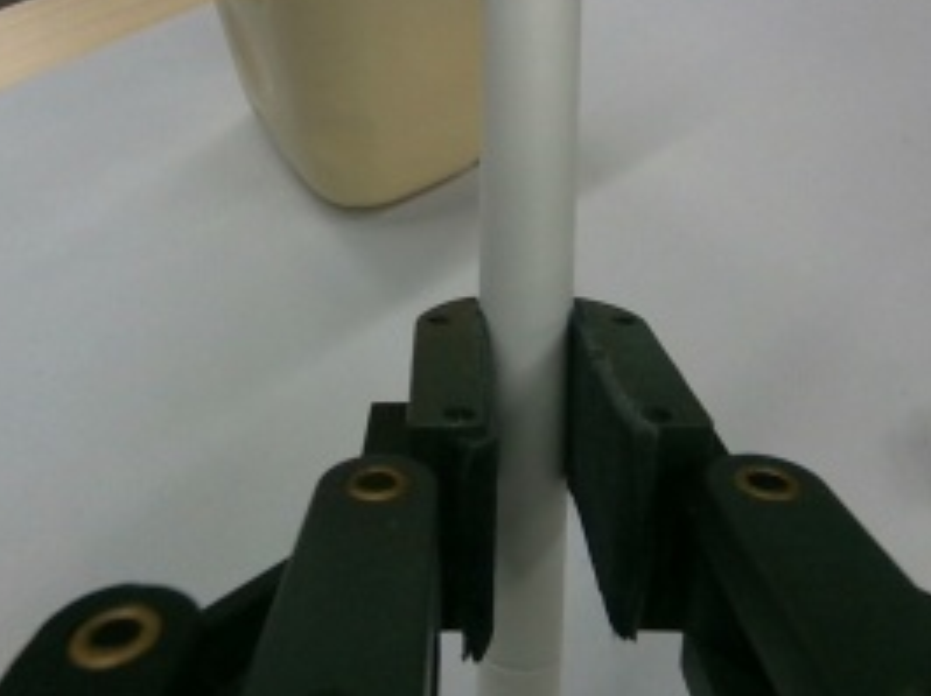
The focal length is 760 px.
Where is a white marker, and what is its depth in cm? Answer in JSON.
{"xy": [530, 578], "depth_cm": 10.2}
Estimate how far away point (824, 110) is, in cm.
27.6
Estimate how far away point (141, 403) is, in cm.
20.4
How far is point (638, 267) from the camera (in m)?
0.230
